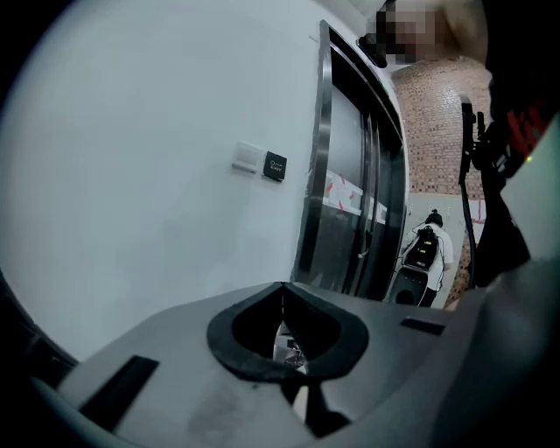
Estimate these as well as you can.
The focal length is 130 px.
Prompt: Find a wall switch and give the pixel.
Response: <260, 161>

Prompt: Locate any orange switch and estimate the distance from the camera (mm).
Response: I can't tell, because I don't see any orange switch.

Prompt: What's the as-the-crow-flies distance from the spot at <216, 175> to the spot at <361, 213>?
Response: Roughly 1316 mm.

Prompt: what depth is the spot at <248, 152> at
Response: Roughly 392 mm.

